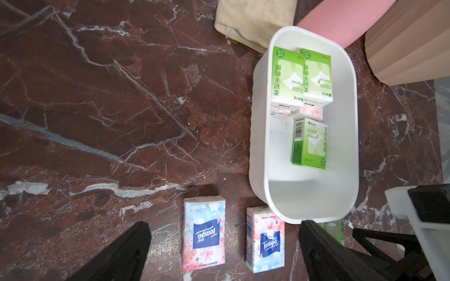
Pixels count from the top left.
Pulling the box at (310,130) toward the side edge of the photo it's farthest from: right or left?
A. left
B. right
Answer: A.
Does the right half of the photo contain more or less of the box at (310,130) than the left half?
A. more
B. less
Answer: A.
